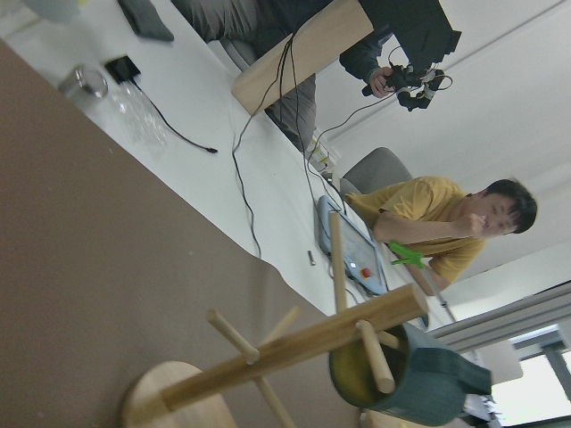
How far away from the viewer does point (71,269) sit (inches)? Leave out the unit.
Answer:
14.4
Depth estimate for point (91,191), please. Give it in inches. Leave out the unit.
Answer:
16.9
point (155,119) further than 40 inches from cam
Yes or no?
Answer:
No
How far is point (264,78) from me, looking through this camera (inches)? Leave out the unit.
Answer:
39.7
